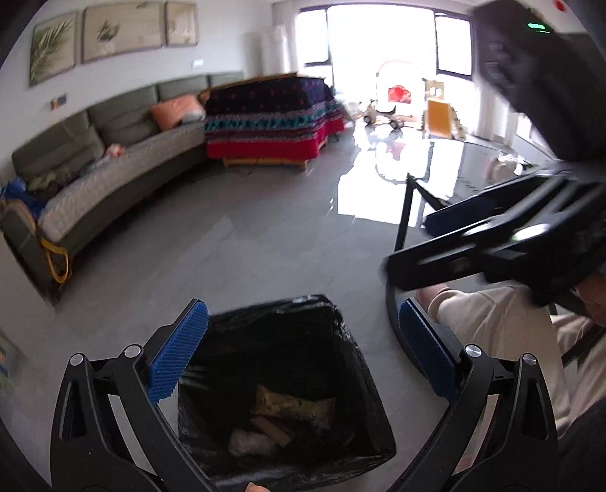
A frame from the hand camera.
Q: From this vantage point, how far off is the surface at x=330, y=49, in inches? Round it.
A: 117 inches or so.
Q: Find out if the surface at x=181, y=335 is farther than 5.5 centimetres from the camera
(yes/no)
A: Yes
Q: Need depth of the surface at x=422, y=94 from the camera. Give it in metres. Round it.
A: It's roughly 2.60 metres from the lens.
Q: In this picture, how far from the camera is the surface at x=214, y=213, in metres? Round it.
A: 1.23 metres, roughly.
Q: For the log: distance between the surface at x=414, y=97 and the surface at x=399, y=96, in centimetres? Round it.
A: 24 centimetres or so.
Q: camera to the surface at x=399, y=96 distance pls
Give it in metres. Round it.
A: Around 2.73 metres.
